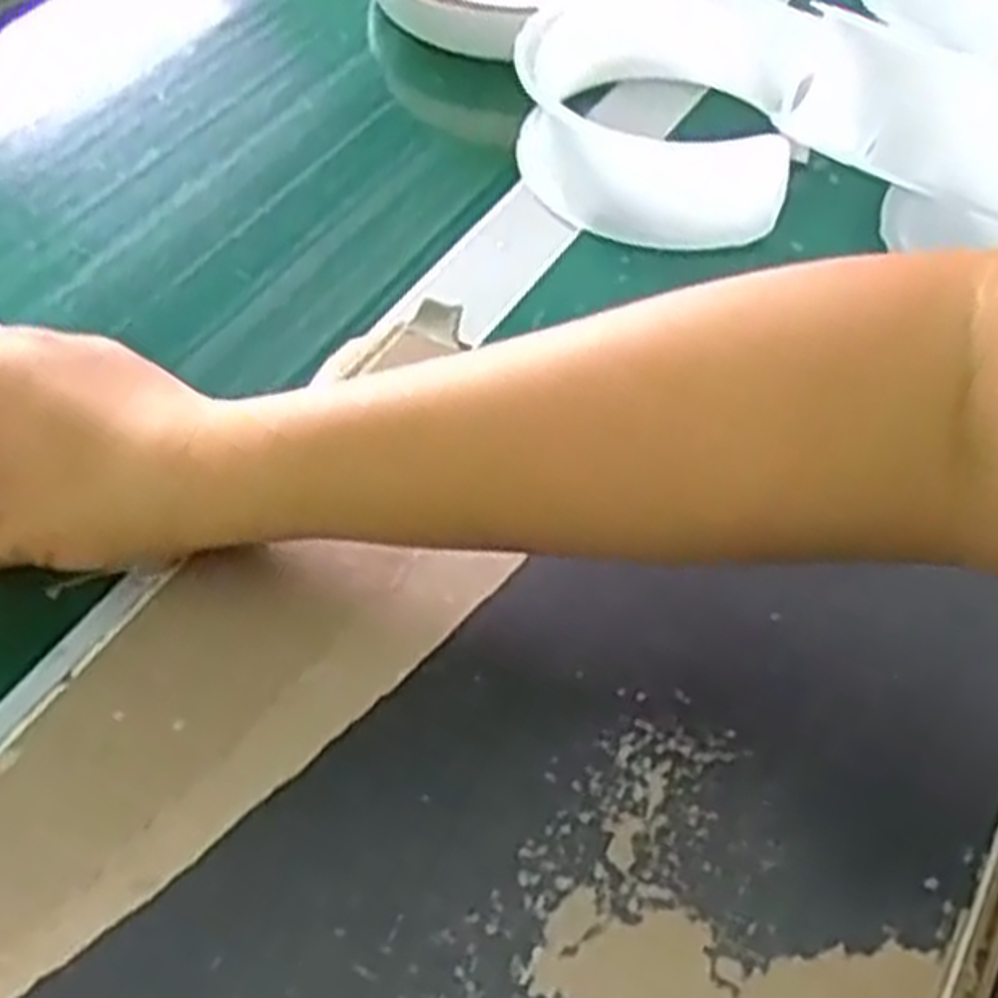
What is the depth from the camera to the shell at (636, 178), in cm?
56.0
